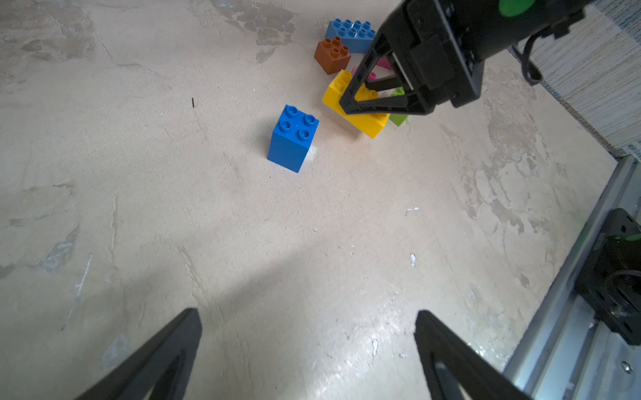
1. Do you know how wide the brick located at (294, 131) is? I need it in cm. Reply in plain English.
Width-wise, the brick located at (294, 131) comes in at 3.1 cm.
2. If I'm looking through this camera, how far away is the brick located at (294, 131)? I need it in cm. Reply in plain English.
The estimated depth of the brick located at (294, 131) from the camera is 18.0 cm.
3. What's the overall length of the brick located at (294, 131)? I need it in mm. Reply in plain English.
The overall length of the brick located at (294, 131) works out to 47 mm.
